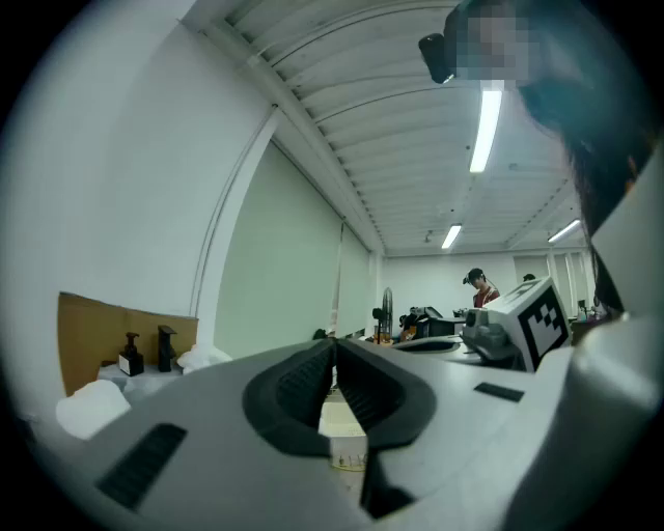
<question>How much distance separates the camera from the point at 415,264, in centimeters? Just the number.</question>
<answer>401.9</answer>
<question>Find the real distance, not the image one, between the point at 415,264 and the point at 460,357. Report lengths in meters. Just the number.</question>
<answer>4.474</answer>
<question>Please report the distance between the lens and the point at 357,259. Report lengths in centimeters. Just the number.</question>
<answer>317.1</answer>
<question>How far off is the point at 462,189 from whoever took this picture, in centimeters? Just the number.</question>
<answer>184.1</answer>
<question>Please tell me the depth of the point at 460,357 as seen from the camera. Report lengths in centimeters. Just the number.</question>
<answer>10.3</answer>
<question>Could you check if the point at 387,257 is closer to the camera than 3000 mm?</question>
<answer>nope</answer>
